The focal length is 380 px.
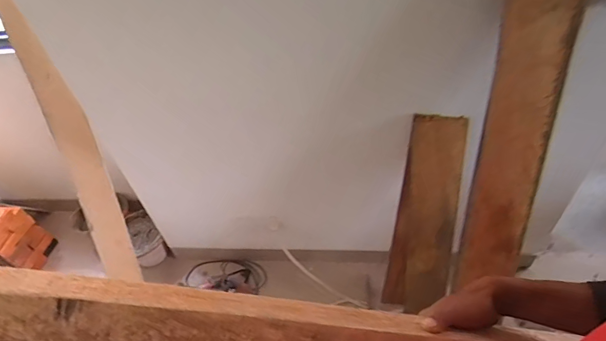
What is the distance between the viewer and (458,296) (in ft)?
1.40

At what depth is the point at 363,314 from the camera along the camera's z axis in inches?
15.17

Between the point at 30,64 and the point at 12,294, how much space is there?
3.934 feet

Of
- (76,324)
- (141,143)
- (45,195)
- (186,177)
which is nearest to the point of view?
(76,324)

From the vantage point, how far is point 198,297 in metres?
0.33

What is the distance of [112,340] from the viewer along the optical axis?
0.28m

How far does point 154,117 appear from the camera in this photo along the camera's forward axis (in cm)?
122.4

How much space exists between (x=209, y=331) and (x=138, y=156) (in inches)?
45.23

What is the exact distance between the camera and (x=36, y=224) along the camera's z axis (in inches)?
69.87

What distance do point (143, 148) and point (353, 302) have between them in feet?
3.21

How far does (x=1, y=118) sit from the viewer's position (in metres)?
1.63

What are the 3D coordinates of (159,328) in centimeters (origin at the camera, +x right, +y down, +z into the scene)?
(-10.9, 12.0, 28.9)

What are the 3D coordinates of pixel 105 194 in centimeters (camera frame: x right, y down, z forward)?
(-76.7, 9.2, 147.5)

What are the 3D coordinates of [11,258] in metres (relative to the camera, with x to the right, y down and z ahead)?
(-1.252, 0.377, 1.630)

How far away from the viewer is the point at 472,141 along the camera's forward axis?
1.07 m

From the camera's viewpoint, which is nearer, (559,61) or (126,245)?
(559,61)

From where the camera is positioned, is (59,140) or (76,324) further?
(59,140)

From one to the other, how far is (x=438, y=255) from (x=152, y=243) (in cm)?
117.8

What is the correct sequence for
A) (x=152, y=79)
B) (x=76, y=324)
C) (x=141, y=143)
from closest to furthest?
1. (x=76, y=324)
2. (x=152, y=79)
3. (x=141, y=143)

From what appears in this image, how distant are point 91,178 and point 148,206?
0.23 m

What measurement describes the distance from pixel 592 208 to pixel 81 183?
217.9 centimetres

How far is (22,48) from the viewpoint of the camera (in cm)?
113.4
